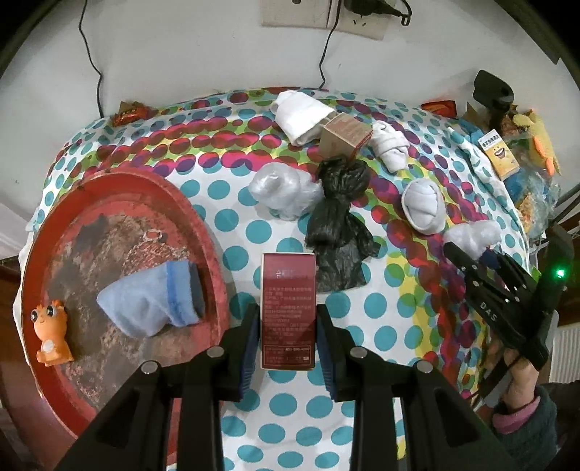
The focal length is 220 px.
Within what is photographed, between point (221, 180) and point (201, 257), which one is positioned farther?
point (221, 180)

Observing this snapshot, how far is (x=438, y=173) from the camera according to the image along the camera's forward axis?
0.817 ft

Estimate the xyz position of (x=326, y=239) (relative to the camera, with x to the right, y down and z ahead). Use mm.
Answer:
(33, -9, 178)

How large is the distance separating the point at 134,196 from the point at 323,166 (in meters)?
0.213

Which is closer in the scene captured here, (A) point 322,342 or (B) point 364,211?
(A) point 322,342

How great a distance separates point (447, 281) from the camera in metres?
0.203

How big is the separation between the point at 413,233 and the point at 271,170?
16.8 centimetres

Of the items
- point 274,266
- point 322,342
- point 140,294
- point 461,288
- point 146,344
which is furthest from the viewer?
point 461,288

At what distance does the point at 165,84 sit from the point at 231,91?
0.108 m

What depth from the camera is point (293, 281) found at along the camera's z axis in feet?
0.364

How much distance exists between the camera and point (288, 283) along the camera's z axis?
111mm

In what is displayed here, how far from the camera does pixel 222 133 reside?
24.5 centimetres

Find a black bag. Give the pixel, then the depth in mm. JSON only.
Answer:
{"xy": [337, 225], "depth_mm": 181}

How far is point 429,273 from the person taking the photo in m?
0.204

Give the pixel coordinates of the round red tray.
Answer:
[65, 380]

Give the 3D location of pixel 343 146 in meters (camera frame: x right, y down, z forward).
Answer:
(0.058, -0.106, 0.204)

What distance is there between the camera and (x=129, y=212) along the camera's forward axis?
0.206 metres

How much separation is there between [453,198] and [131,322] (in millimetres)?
393

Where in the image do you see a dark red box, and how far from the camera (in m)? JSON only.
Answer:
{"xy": [288, 308], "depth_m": 0.108}

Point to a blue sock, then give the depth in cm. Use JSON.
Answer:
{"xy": [149, 303], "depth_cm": 14.1}

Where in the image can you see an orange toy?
(51, 335)

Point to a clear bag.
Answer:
(283, 194)

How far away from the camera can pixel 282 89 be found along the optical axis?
27.6cm
